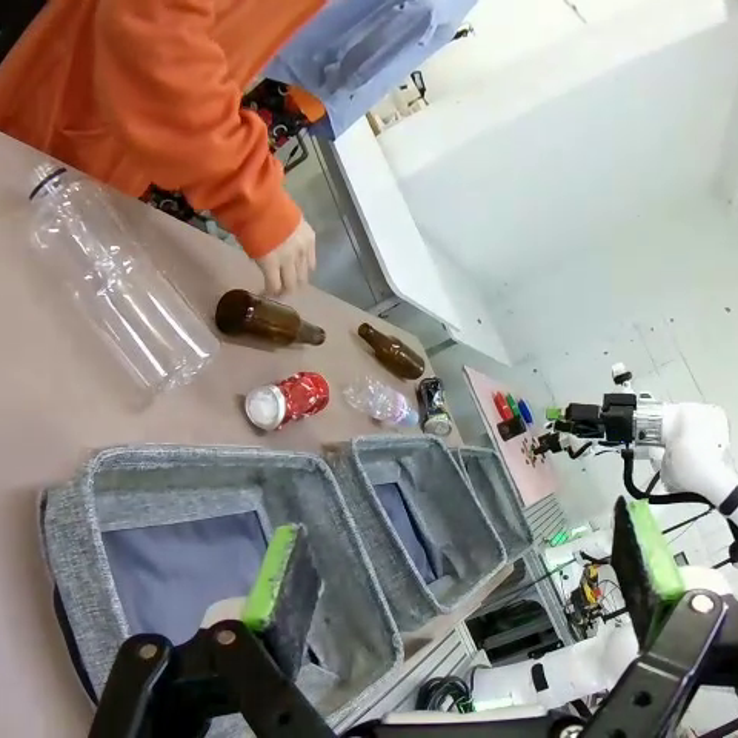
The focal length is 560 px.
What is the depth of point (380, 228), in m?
1.55
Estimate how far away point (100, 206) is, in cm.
48.1
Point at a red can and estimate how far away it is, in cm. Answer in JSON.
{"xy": [289, 402], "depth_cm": 60.3}
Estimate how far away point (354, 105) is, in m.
1.29
